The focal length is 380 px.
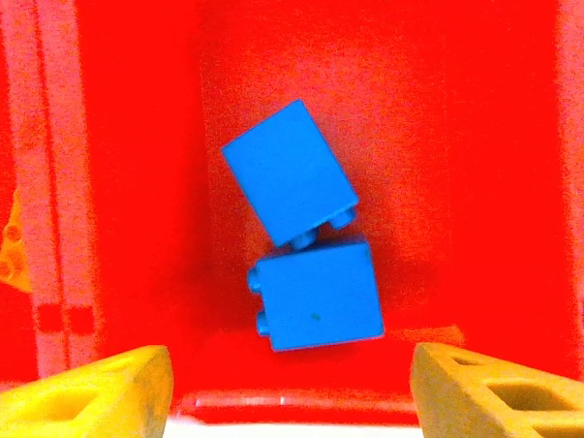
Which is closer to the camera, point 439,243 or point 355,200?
point 355,200

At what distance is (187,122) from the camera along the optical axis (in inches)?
5.75

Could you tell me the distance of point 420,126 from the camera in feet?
0.485

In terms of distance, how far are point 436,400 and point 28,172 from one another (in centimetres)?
10.8

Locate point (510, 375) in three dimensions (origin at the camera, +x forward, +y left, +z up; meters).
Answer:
(0.072, -0.042, -0.030)

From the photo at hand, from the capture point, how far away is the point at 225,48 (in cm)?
15.5

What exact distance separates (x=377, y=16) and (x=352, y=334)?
4.67 inches

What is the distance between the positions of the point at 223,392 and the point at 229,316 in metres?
0.044

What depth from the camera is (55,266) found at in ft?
0.302

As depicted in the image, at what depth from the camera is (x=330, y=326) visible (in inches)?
5.03

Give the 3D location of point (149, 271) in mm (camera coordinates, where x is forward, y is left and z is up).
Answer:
(118, 45, -17)

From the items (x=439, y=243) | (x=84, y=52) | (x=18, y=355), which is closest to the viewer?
(x=84, y=52)

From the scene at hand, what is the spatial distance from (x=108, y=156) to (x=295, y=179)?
0.057 m

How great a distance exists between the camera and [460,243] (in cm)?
14.3

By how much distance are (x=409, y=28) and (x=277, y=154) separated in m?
0.073

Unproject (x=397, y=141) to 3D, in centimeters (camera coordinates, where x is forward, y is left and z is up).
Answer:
(15.0, -4.1, 3.0)

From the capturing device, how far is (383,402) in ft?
0.386

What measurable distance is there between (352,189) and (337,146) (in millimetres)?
34

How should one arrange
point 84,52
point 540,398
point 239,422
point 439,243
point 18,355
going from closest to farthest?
1. point 540,398
2. point 84,52
3. point 239,422
4. point 439,243
5. point 18,355

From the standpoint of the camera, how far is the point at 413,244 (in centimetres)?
15.2

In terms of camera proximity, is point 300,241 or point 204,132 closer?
point 300,241

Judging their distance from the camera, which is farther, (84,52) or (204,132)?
(204,132)

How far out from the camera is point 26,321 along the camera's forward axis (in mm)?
178
